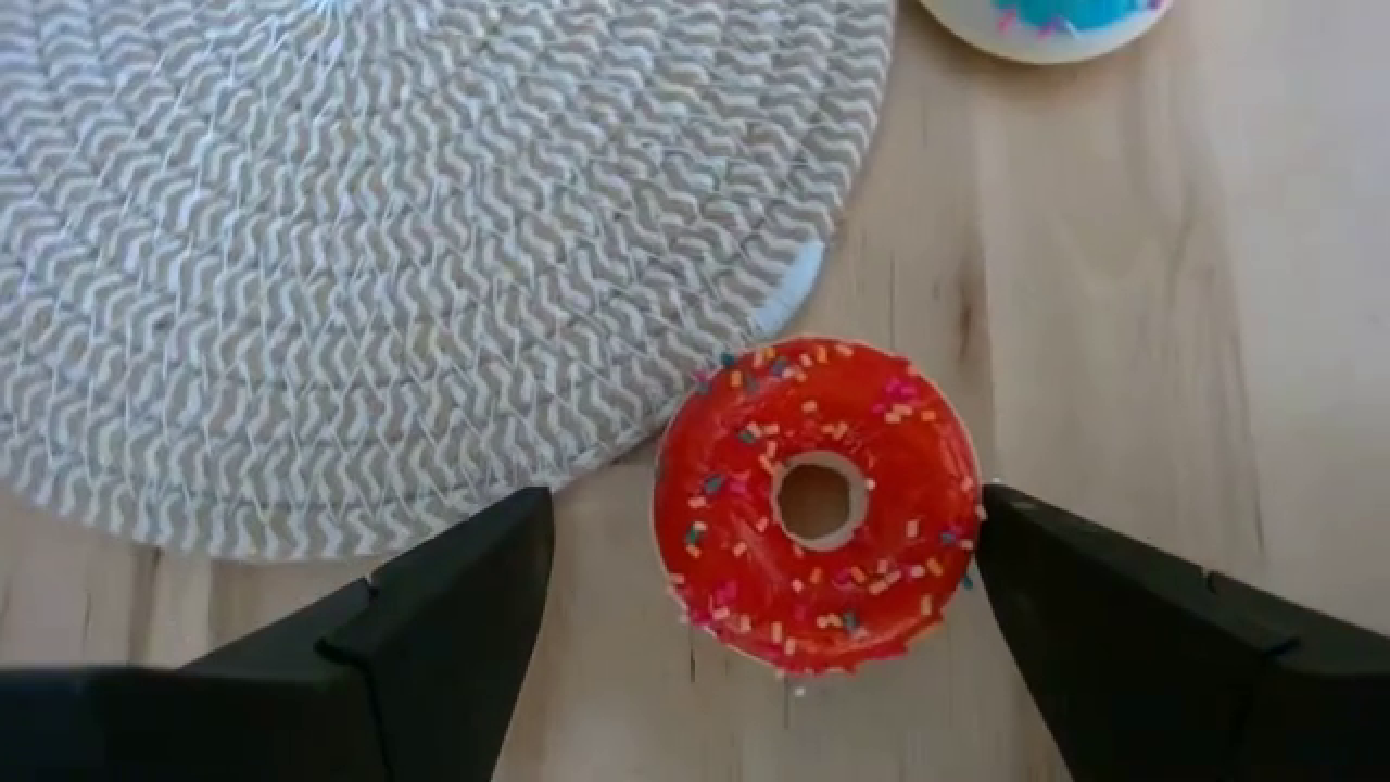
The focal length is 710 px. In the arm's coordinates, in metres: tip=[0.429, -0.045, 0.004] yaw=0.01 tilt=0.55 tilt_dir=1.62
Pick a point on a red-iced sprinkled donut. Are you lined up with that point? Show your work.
Red-iced sprinkled donut: pixel (819, 505)
Going straight down, the gripper lands at: (776, 514)
Error right in the image ≈ 0.007 m
Error up in the image ≈ 0.002 m
Image right, in the arm's axes = (cos(yaw), sin(yaw)) = (cos(0.01), sin(0.01)) = (1.000, 0.010)
Image up, in the arm's axes = (-sin(yaw), cos(yaw)) = (-0.010, 1.000)
Move = error right × image right + error up × image up = 0.007 × (1.000, 0.010) + 0.002 × (-0.010, 1.000) = (0.007, 0.002) m
Target = tip + move = (0.429, -0.045) + (0.007, 0.002) = (0.436, -0.043) m
Distance to move = √(0.007² + 0.002²) = 0.007 m
Lined up (within 0.02 m)? 0.007 < 0.02, so yes
